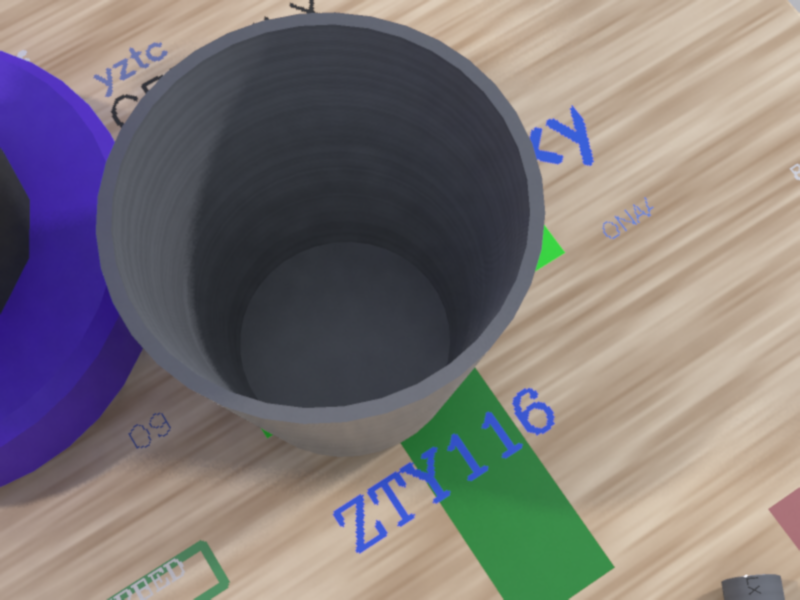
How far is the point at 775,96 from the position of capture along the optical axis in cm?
34.1

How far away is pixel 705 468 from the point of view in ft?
1.000

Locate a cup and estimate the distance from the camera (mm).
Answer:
[322,226], 315 mm

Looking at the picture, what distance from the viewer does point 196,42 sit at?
0.350 meters

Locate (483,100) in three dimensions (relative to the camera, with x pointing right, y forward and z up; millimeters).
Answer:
(17, 242, 41)

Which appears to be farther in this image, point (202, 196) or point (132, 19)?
point (132, 19)

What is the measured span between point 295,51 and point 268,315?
0.087 m

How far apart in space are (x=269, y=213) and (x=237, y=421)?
0.184 feet

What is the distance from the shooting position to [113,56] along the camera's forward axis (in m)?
0.349

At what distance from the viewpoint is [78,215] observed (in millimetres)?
293

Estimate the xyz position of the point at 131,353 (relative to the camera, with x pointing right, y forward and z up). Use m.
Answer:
(-0.070, 0.306, -0.014)

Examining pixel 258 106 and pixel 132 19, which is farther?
pixel 132 19

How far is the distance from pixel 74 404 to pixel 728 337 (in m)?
0.172

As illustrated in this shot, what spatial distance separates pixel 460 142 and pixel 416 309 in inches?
2.68

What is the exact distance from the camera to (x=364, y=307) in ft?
1.039

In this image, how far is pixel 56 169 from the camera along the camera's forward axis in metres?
0.297

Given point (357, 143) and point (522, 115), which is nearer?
point (357, 143)

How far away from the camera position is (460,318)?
0.299 metres
